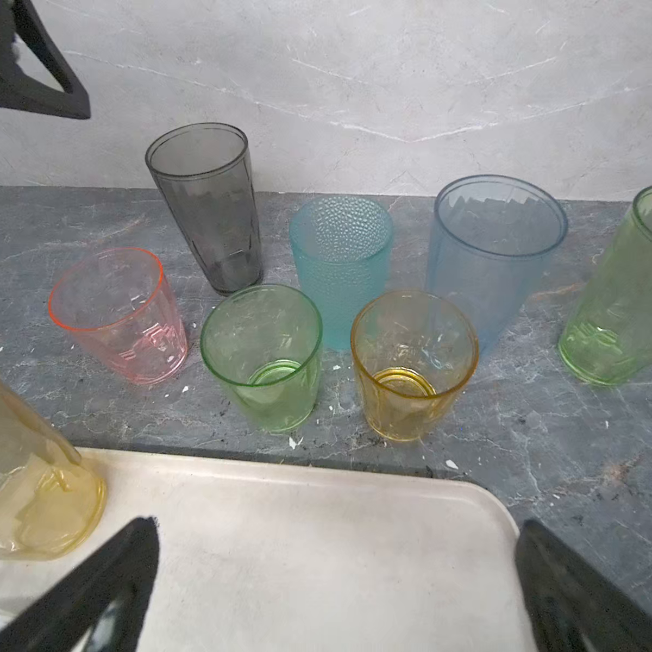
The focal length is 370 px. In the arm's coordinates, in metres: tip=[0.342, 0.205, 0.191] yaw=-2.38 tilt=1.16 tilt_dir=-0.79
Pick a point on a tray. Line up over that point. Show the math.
Tray: pixel (306, 558)
Going straight down, the gripper lands at: (350, 606)
Offset right in the picture ≈ -0.030 m
Offset up in the picture ≈ 0.024 m
Picture right, in the arm's axes = (cos(yaw), sin(yaw)) = (cos(-2.38), sin(-2.38)) = (-0.724, -0.690)
Picture up, in the arm's axes = (-sin(yaw), cos(yaw)) = (0.690, -0.724)
Move = offset right × picture right + offset up × picture up = -0.030 × (-0.724, -0.690) + 0.024 × (0.690, -0.724) = (0.038, 0.003) m
Target = tip + move = (0.342, 0.205) + (0.038, 0.003) = (0.380, 0.208) m
Length of the move = √(0.038² + 0.003²) = 0.038 m
Already lined up (within 0.02 m)? 0.038 ≥ 0.02, so no
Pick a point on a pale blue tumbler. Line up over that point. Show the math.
Pale blue tumbler: pixel (331, 270)
Going straight down, the gripper lands at: (350, 606)
Offset right in the picture ≈ -0.010 m
Offset up in the picture ≈ 0.173 m
Picture right, in the arm's axes = (cos(yaw), sin(yaw)) = (cos(-2.38), sin(-2.38)) = (-0.724, -0.690)
Picture up, in the arm's axes = (-sin(yaw), cos(yaw)) = (0.690, -0.724)
Move = offset right × picture right + offset up × picture up = -0.010 × (-0.724, -0.690) + 0.173 × (0.690, -0.724) = (0.127, -0.118) m
Target = tip + move = (0.342, 0.205) + (0.127, -0.118) = (0.469, 0.087) m
Length of the move = √(0.127² + (-0.118)²) = 0.173 m
Already lined up (within 0.02 m)? 0.173 ≥ 0.02, so no
